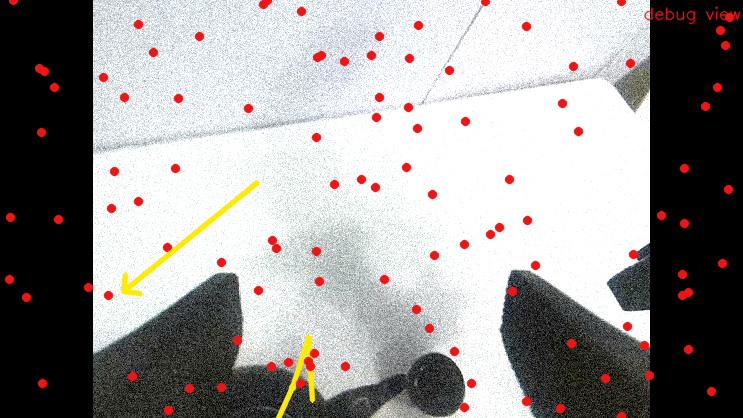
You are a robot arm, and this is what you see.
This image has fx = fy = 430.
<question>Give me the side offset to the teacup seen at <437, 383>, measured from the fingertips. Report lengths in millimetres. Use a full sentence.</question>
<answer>The lateral shift required before the jaws line up with the teacup seen at <437, 383> is 65 mm right.</answer>
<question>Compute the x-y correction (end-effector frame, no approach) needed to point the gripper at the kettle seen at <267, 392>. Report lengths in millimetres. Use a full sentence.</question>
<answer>Relative to where the gripper currently aims, the kettle seen at <267, 392> lies 70 mm left and 170 mm down.</answer>
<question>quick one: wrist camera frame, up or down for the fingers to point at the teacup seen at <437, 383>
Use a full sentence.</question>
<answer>In the camera picture, the jaws need to travel toward the teacup seen at <437, 383> by going down.</answer>
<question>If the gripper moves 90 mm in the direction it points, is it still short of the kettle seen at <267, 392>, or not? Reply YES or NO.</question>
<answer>YES</answer>
